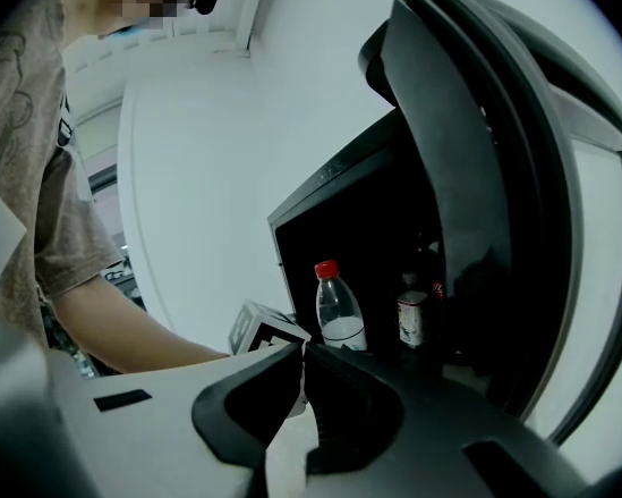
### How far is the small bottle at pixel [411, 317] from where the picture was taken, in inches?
about 13.1 in

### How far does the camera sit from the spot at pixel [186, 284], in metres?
about 0.802 m

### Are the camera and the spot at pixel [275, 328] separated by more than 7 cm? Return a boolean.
true

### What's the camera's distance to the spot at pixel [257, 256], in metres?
about 0.981 m

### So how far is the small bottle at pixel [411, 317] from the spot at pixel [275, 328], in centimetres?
about 31.8 cm

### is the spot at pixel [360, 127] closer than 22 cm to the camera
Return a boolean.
false

